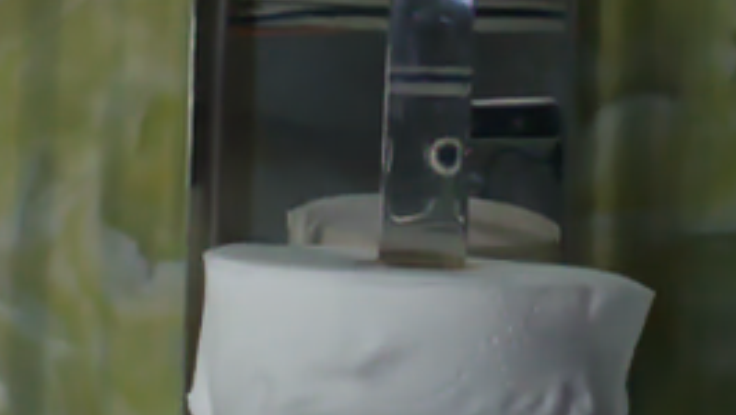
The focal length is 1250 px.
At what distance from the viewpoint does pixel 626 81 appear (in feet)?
1.090

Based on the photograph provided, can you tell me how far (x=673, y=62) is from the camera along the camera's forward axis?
13.06 inches

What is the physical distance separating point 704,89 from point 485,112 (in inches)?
2.38

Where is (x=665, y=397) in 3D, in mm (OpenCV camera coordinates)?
(80, 51, 338)

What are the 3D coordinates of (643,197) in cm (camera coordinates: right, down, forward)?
(7.4, -0.3, 33.4)

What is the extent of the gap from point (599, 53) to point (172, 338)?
0.447 ft

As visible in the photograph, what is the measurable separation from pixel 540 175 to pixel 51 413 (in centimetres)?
14.2

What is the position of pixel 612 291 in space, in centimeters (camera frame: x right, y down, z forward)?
(4.1, 1.4, 20.9)

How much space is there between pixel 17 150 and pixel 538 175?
0.136 metres

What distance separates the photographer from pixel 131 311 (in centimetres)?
33.5

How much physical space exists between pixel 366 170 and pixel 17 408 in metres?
0.110

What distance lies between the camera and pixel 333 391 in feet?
0.675

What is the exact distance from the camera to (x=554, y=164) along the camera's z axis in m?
0.328

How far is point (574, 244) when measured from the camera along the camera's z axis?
33.4 cm

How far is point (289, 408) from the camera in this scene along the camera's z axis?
8.16 inches

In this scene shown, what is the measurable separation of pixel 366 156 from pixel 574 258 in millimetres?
62

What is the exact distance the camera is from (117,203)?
13.11 inches

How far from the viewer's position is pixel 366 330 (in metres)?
0.206
